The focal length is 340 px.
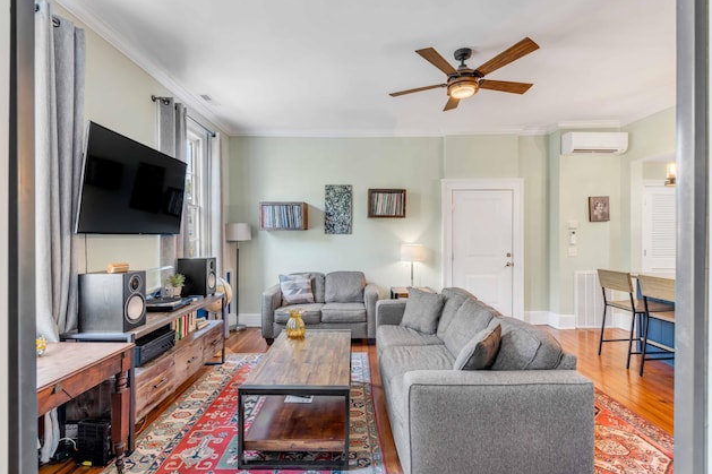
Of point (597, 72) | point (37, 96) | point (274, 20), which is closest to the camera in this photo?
point (37, 96)

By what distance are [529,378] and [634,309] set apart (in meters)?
2.53

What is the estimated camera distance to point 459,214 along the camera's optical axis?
16.1 feet

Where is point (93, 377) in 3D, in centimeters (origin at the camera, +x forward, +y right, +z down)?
(173, -133, 71)

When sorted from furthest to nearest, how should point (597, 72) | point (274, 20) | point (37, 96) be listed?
point (597, 72) → point (274, 20) → point (37, 96)

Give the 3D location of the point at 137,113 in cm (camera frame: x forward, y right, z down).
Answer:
(289, -185, -105)

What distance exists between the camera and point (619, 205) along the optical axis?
15.5 ft

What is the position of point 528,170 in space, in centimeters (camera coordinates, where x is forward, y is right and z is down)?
(496, 251, -97)

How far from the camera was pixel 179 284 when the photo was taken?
3044 millimetres

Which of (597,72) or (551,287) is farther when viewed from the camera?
(551,287)

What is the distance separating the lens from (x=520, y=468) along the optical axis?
159 centimetres

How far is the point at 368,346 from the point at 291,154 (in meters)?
2.86

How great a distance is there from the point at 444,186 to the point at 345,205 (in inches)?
56.8

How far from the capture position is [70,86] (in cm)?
207

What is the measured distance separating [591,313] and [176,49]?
5.73 metres

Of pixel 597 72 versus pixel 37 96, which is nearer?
pixel 37 96

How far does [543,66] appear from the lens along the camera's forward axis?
121 inches

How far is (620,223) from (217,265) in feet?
17.9

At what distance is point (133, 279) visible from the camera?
7.27 ft

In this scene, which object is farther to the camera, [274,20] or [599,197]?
[599,197]

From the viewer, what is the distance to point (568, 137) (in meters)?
4.53

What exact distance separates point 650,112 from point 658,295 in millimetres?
2609

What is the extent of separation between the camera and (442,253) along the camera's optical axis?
4927 mm
